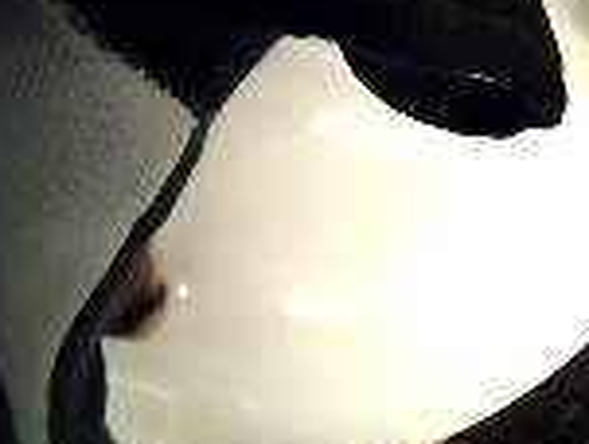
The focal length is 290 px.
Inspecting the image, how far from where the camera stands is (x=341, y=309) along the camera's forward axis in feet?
0.398

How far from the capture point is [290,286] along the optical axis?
11.9cm

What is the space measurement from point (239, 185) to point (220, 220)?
15mm

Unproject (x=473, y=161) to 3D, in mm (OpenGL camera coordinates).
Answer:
(70, 24, -101)

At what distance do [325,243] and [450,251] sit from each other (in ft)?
0.174

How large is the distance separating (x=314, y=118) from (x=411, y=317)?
94 millimetres

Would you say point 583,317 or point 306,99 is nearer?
point 306,99

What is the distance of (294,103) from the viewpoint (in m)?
0.098

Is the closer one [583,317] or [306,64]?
[306,64]

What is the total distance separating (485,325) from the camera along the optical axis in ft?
0.425

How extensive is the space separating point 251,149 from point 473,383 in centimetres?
17.3

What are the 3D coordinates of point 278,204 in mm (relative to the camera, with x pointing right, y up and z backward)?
(-6, 6, -110)

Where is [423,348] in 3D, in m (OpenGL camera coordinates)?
(0.057, -0.065, -0.131)

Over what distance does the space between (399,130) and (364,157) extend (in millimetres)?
16

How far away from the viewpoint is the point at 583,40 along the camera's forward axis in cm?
7.6

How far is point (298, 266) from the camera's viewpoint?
4.58 inches

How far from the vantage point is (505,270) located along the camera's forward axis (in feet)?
0.389

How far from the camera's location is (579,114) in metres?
0.090

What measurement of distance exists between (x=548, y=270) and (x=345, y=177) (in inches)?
4.94

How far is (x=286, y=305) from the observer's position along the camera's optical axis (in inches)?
4.77
